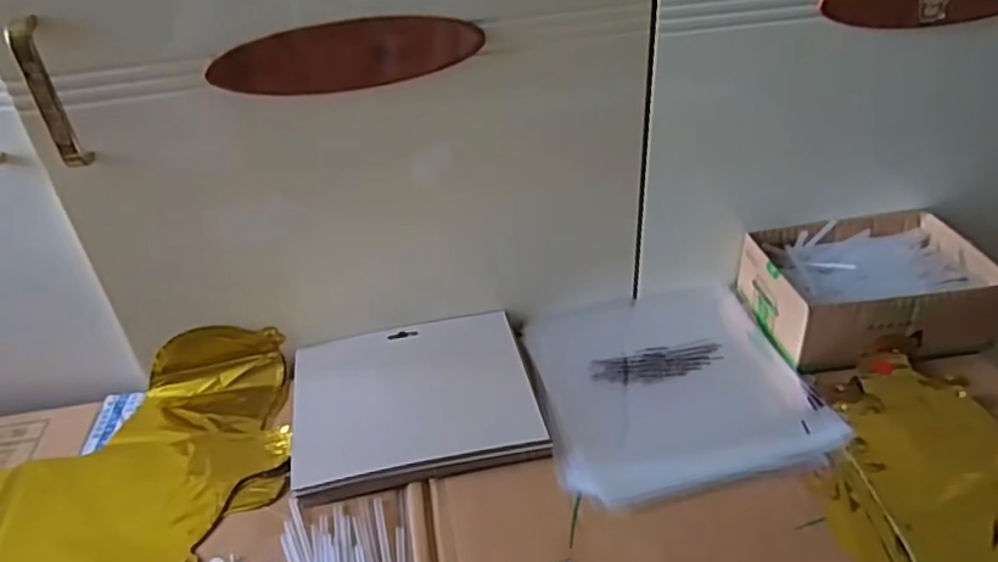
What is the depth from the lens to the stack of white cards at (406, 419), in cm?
60.1
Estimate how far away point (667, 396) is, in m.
0.61
